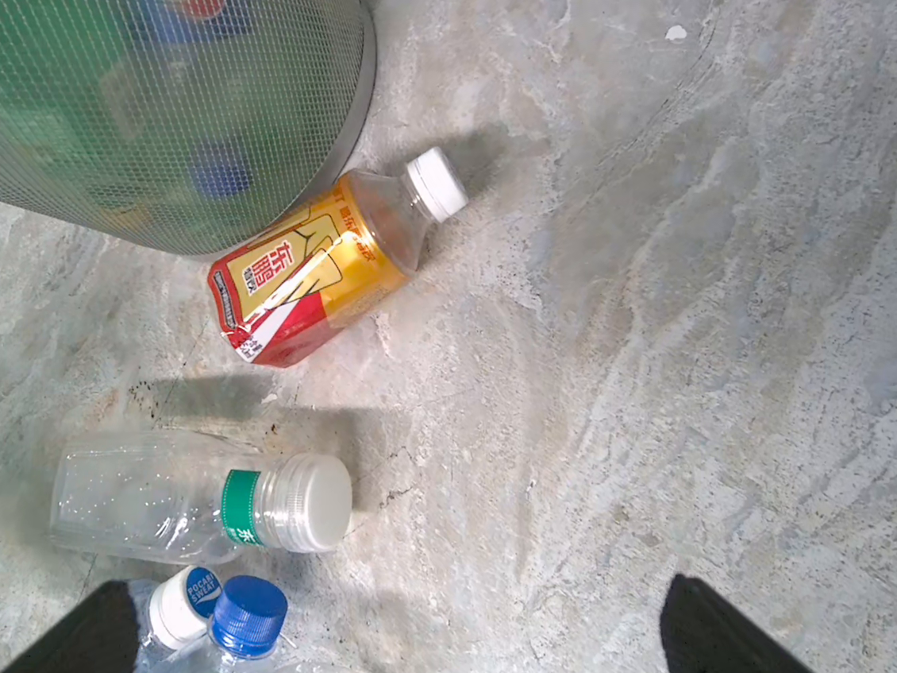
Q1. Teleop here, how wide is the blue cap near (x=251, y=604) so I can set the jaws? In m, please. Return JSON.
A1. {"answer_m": 0.031}

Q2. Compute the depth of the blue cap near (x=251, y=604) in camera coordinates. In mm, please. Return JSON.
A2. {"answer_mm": 243}

